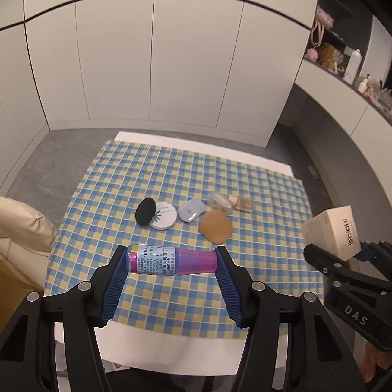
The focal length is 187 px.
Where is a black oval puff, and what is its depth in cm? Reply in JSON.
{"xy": [145, 211], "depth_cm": 33.6}
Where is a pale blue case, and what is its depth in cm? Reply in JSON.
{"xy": [192, 209], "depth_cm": 36.7}
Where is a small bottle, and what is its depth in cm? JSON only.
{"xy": [168, 260], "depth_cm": 10.5}
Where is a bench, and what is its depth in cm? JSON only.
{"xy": [195, 356], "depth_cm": 22.1}
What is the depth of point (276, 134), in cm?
154.2
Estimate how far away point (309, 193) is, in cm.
113.4
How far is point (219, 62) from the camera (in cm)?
89.6
